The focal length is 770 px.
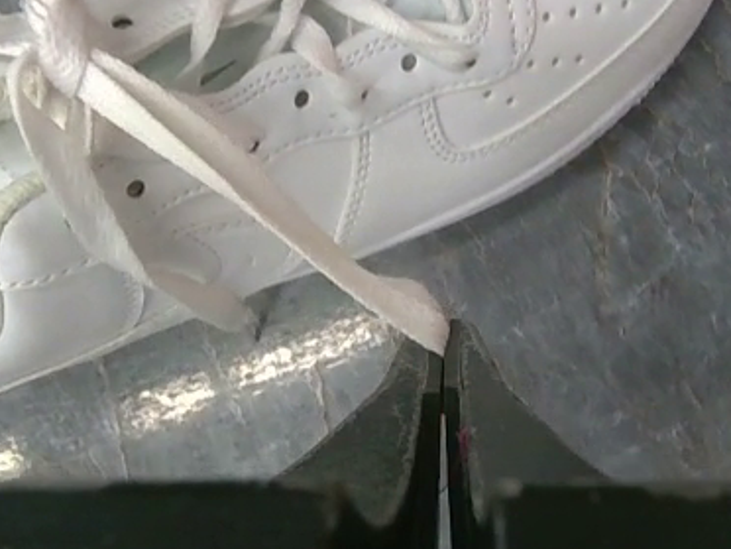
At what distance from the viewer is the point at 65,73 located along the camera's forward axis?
0.133m

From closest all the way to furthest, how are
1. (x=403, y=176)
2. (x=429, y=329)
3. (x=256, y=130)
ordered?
1. (x=429, y=329)
2. (x=256, y=130)
3. (x=403, y=176)

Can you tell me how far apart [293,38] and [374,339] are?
0.118 metres

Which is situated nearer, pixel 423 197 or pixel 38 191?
pixel 38 191

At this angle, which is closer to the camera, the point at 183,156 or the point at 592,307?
the point at 183,156

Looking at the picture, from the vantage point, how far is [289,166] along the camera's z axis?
0.581 feet

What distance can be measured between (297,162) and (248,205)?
0.111 ft

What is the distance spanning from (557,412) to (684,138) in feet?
0.318

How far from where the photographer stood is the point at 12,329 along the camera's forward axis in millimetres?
170

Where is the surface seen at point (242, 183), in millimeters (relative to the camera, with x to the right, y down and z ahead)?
(-22, -17, 144)

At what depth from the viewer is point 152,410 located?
0.271m

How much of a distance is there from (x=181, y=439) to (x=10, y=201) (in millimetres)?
141

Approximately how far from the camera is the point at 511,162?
20.2 centimetres

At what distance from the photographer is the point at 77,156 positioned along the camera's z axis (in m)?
0.142

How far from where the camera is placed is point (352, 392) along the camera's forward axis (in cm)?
25.9

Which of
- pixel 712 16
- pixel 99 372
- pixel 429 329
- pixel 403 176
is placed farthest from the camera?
pixel 99 372

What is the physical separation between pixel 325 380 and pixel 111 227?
0.120 meters

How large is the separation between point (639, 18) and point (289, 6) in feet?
0.283

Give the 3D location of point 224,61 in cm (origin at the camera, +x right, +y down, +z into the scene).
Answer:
(-2.8, -4.3, 15.9)

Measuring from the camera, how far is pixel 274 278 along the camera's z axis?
203mm

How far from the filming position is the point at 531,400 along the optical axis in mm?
249

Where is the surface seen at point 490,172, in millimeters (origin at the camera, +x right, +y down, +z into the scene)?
(33, -27, 201)

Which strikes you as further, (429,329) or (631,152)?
(631,152)
